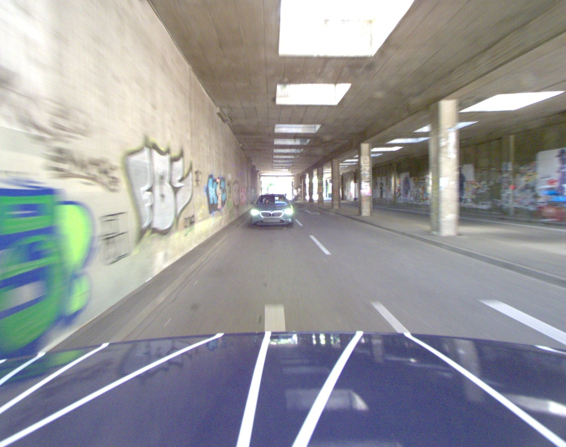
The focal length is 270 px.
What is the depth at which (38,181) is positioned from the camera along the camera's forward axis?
233 cm

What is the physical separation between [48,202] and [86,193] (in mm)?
541

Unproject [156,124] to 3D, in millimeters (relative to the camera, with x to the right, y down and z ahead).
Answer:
(-2370, -1826, 4738)

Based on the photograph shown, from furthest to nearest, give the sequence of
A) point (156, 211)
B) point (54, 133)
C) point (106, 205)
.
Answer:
1. point (156, 211)
2. point (106, 205)
3. point (54, 133)

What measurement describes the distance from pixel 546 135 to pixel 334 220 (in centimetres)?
1088

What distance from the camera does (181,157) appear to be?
6146 mm

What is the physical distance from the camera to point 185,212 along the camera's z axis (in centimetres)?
653

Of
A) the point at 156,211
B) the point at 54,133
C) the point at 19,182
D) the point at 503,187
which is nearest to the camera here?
the point at 19,182

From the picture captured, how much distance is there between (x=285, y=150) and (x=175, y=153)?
15.2m

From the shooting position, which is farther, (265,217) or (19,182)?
(265,217)

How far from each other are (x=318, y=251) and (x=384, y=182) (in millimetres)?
27955

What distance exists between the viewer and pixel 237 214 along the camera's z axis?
16474 mm

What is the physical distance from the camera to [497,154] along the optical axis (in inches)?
649

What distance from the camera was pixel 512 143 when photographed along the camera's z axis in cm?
1522

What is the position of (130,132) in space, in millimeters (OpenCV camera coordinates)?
(-2348, -1388, 3898)

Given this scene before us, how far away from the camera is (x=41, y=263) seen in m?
2.41

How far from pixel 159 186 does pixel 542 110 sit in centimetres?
1495

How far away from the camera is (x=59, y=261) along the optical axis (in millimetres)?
2644

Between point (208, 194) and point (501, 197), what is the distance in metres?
17.1

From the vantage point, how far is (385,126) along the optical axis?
11679mm

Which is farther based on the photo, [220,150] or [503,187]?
[503,187]

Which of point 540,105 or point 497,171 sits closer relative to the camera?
point 540,105

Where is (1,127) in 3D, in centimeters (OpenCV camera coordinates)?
(-223, -75, 195)
